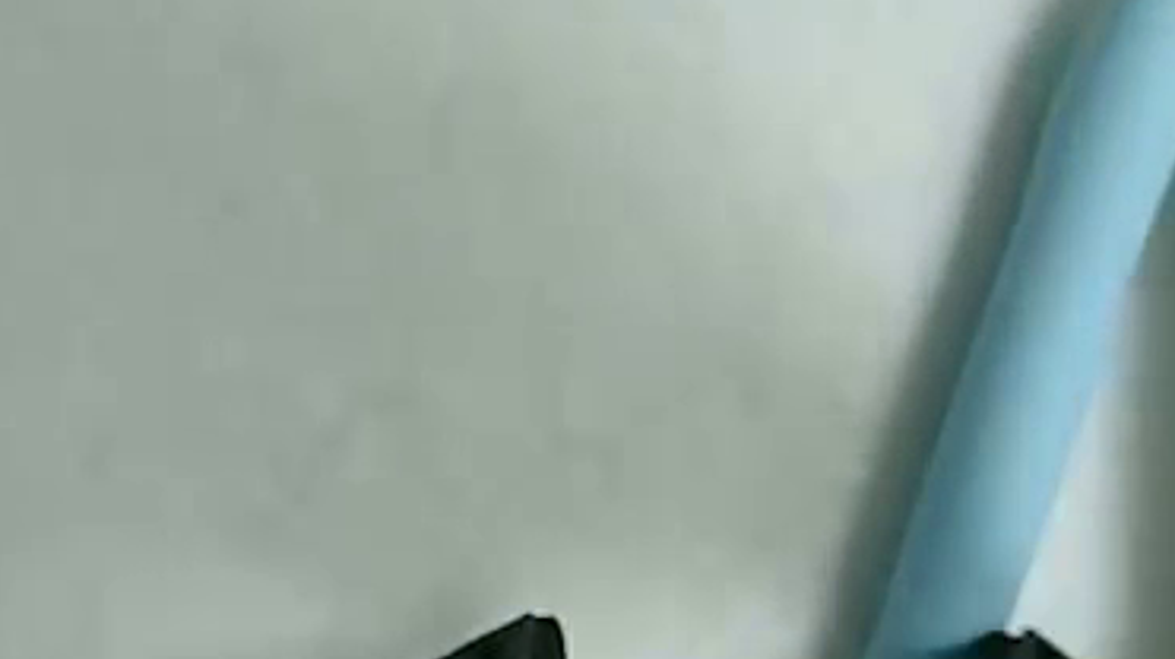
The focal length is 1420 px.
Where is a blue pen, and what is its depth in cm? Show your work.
Position in the image: (1119, 115)
Endpoints: (899, 564), (1011, 606)
Size in pixels = √((1011 − 899)² + (606 − 564)²) = 120 px
True size ≈ 1.2 cm
Distance = focal length × true size ÷ size in pixels = 1420 × 1.2 ÷ 120 = 14.2 cm
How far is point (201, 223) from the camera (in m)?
0.146
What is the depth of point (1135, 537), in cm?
15.7
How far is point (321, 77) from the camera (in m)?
0.144
